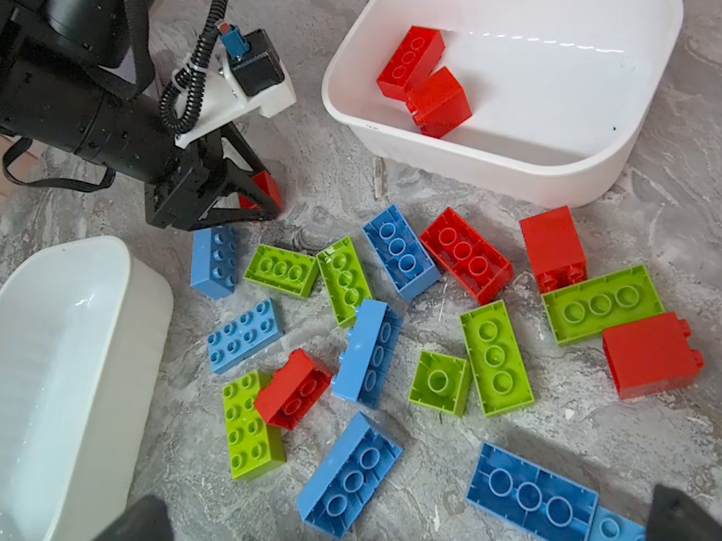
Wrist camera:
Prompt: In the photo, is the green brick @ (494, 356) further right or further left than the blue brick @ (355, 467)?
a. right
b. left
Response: a.

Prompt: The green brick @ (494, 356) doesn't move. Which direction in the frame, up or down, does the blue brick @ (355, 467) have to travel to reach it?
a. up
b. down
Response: a.

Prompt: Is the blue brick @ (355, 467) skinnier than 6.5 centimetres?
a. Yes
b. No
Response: a.

